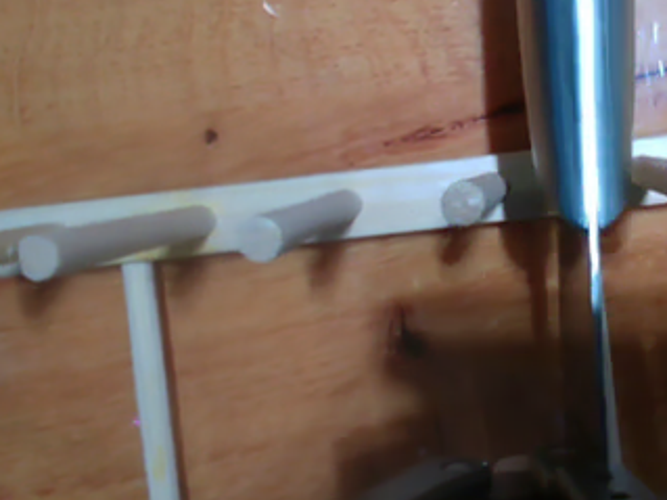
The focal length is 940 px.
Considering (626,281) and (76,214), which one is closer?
(626,281)

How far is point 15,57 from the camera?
30.7cm

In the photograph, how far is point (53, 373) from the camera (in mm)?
313

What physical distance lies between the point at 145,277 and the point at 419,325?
8.2 cm

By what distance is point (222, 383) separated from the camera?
0.303 meters

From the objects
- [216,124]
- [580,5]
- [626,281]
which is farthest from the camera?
[216,124]

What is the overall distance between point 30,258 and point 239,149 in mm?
120

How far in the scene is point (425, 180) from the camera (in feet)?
0.887

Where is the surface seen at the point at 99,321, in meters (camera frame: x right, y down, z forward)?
(-0.071, 0.022, 0.309)

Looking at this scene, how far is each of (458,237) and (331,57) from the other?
0.067 metres

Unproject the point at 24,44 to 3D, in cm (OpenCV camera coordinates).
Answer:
(-9.4, -6.3, 30.7)

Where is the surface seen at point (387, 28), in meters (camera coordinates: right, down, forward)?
(0.016, -0.067, 0.285)

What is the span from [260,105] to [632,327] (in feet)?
0.433

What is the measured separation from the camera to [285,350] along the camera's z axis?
29.9 cm

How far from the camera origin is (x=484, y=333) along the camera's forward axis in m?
0.287

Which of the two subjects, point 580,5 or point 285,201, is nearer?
point 580,5

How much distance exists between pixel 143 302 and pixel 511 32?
5.33 inches

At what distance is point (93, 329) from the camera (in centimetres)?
31.0

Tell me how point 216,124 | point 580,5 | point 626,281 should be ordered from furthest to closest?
point 216,124 > point 626,281 > point 580,5

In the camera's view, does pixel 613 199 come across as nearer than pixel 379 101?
Yes

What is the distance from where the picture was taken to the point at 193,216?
26.3 centimetres

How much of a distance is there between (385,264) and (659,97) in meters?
0.097

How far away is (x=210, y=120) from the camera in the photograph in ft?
0.976
